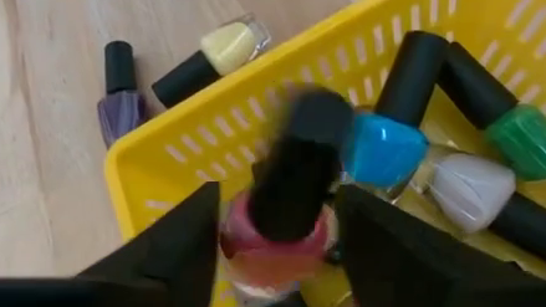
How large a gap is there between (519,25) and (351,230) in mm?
95

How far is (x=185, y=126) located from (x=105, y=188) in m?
0.085

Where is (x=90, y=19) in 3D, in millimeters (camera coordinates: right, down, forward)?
(-114, -83, 235)

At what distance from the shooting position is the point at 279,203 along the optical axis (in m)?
0.085

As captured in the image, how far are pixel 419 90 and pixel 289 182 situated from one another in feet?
0.254

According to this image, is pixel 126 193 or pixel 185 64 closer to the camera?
pixel 126 193

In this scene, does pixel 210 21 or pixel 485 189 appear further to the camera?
pixel 210 21

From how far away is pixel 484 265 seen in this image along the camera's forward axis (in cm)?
6.6

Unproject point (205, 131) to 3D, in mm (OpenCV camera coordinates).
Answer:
(-24, -8, 142)

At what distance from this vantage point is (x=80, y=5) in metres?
0.241

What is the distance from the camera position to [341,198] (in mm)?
102

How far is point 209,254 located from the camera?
0.086m

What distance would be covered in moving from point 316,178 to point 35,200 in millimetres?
187

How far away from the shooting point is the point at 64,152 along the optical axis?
0.210 m

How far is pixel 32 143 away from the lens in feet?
0.712

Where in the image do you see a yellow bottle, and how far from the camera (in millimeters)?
(215,55), 187 millimeters

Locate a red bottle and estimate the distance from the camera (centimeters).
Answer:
(271, 249), 9.4 centimeters

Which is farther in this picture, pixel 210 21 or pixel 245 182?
pixel 210 21

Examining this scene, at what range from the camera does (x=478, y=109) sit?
0.144 m

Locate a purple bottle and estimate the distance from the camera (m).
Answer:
(122,100), 0.192 m
